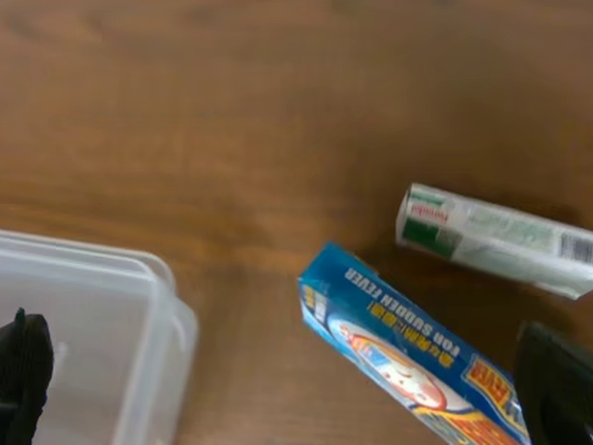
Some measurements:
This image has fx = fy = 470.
does the gripper need to shift right to line up with the blue packet
Yes

distance from camera to the blue packet in inches? Number only.
7.7

In the wrist image, what vertical offset does the blue packet have from the end effector's pointing axis in inches?
down: 3.4

